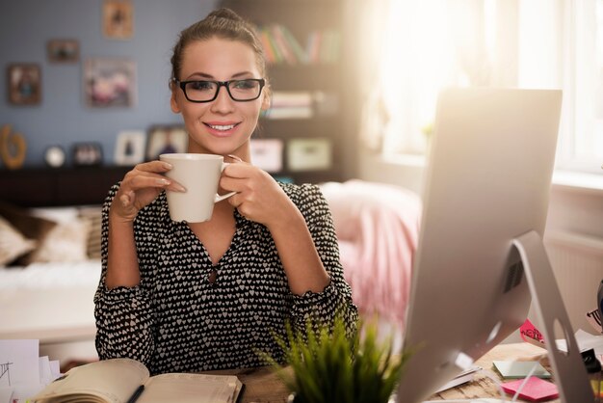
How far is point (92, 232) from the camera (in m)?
3.354
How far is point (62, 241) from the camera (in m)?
3.234
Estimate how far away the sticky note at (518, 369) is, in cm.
95.9
